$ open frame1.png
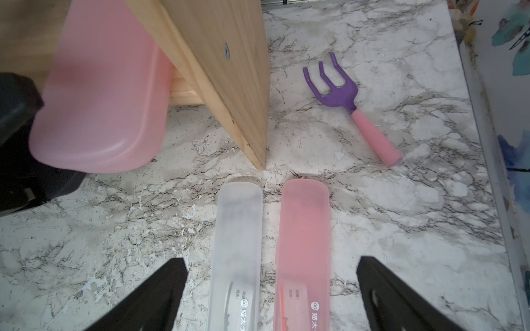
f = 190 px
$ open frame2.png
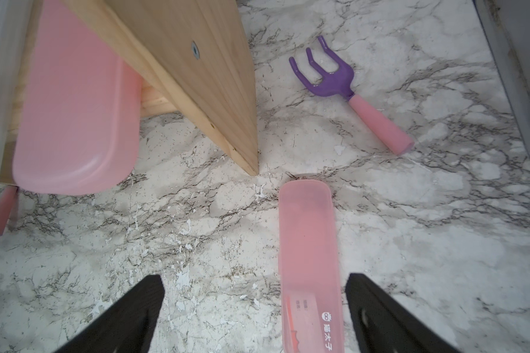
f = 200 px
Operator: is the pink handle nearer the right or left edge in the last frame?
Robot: Right.
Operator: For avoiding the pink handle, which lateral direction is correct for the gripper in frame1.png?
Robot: Left.
